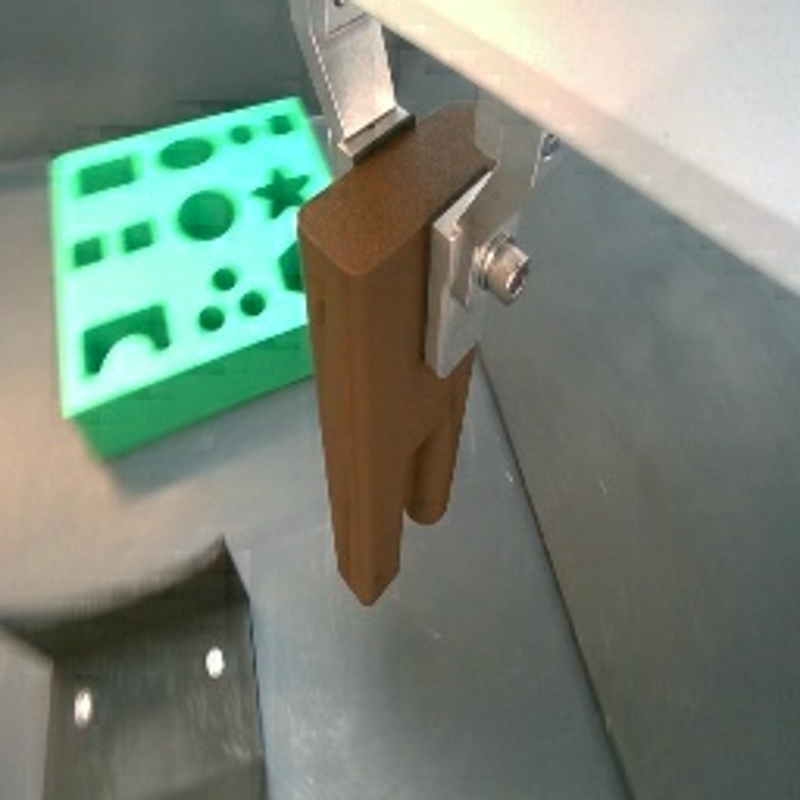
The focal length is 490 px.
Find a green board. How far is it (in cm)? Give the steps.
Location: (182, 298)
Endpoints: (158, 133), (223, 406)
Apparent size = √((223 - 158)² + (406 - 133)²) = 281 px
Physical size ≈ 22.9 cm
Depth = focal length × physical size / apparent size = 490 × 22.9 / 281 = 39.9 cm
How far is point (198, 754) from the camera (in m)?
0.28
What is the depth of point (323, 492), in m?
0.36
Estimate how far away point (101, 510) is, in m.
0.35
